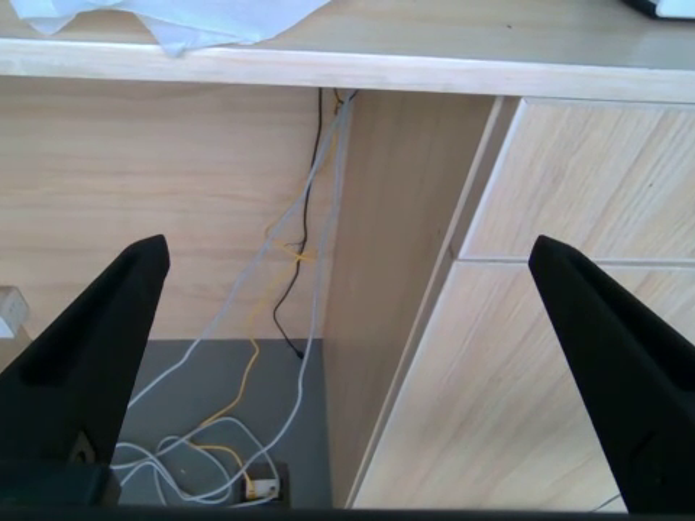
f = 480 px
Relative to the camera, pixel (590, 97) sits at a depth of 25.8 cm.
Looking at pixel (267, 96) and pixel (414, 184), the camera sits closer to pixel (414, 184).
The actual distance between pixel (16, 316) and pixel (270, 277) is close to 54.8 cm.
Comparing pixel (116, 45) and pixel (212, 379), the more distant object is pixel (212, 379).
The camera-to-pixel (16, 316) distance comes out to 100.3 cm.
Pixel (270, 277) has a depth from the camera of 105.8 cm.
